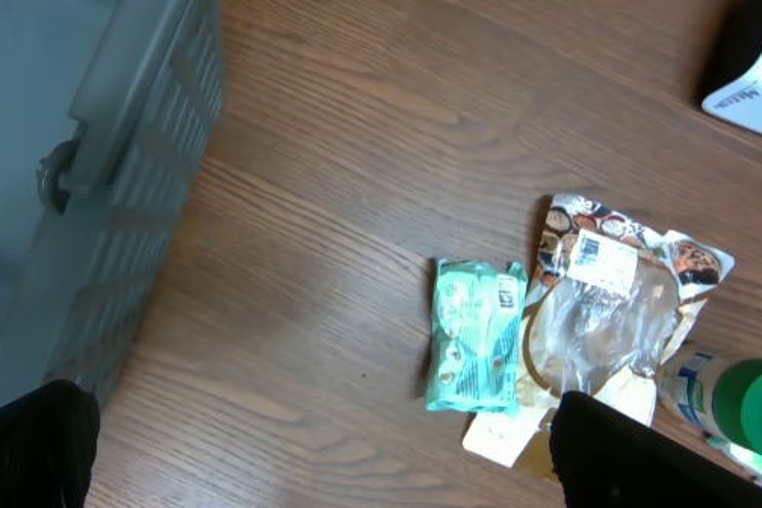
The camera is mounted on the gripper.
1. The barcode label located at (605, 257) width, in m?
Approx. 0.050 meters.
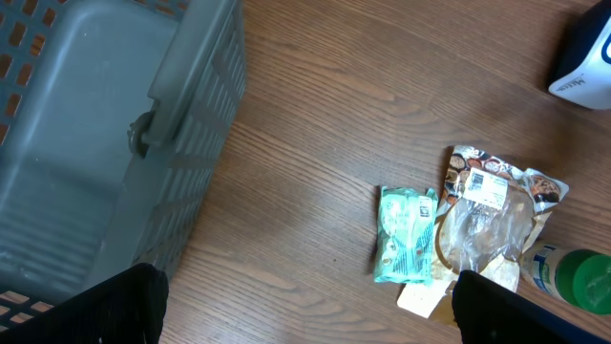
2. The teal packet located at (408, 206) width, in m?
Approx. 0.069 meters.
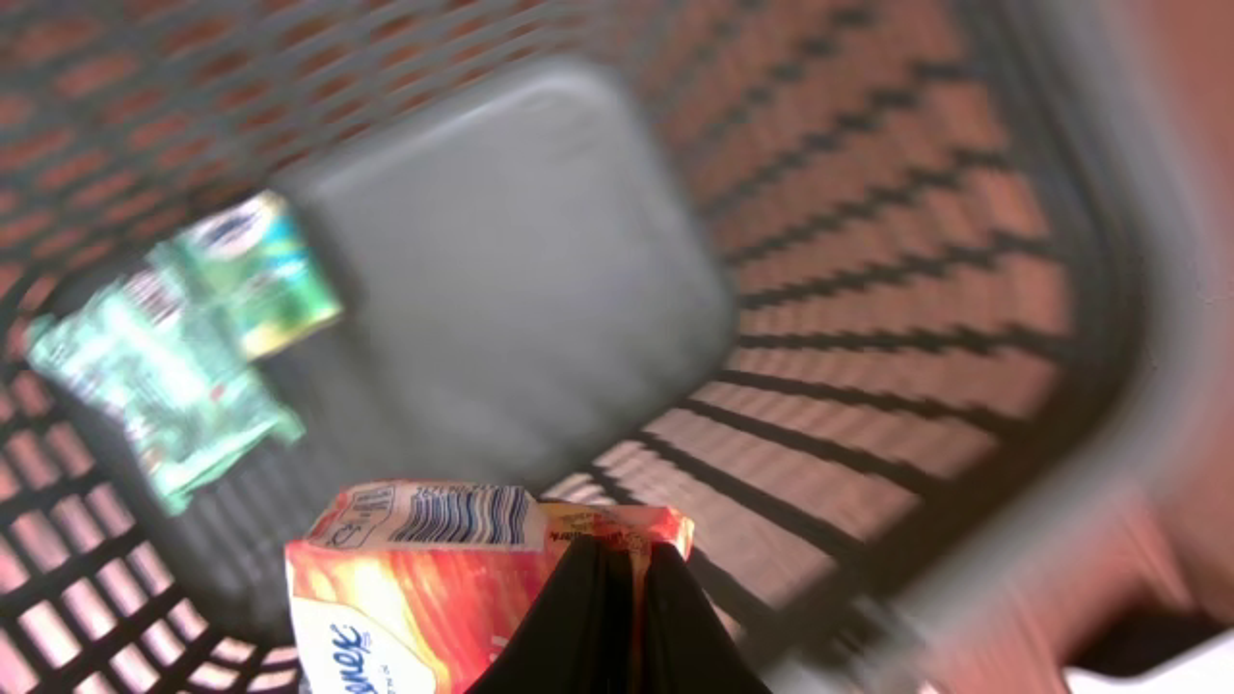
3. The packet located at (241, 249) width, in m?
Approx. 0.050 meters.
